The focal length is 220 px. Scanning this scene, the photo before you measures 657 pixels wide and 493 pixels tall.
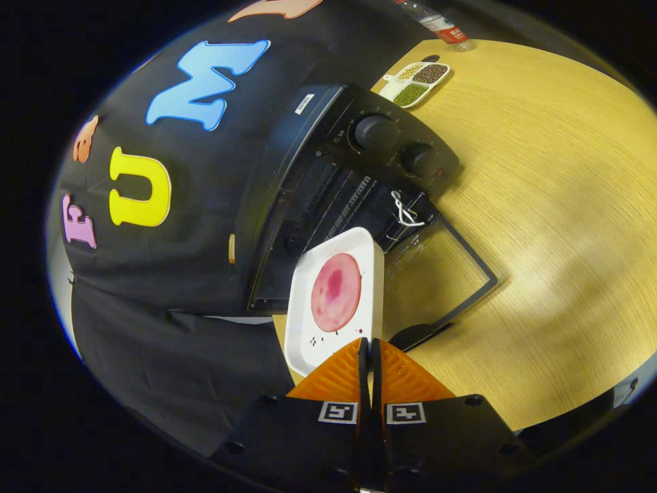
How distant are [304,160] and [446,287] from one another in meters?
0.210

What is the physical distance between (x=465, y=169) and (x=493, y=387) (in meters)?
0.300

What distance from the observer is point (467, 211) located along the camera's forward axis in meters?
0.213

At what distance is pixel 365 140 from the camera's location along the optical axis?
15.6 centimetres

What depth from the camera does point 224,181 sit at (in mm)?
584

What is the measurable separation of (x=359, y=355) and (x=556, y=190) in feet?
0.786

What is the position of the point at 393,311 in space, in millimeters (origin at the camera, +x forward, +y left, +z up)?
(286, -87, -104)

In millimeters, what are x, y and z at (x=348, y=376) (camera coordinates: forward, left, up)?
(92, -6, -74)

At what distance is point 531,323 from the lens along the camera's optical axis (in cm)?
12.4

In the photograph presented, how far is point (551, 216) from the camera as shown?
12.2 centimetres

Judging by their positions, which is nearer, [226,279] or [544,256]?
[544,256]

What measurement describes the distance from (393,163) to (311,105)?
0.104m

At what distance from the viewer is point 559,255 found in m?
0.112

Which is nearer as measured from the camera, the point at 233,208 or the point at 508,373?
the point at 508,373

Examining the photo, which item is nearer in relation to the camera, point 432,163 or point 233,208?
point 432,163

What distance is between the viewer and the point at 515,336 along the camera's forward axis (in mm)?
134

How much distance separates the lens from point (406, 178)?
0.202 metres

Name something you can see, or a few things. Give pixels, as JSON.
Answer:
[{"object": "wire rack", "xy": [343, 209]}, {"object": "wooden table", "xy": [569, 226]}, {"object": "plastic bottle", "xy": [443, 26]}, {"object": "white square tray", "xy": [308, 327]}, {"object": "black toaster oven", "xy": [343, 178]}]
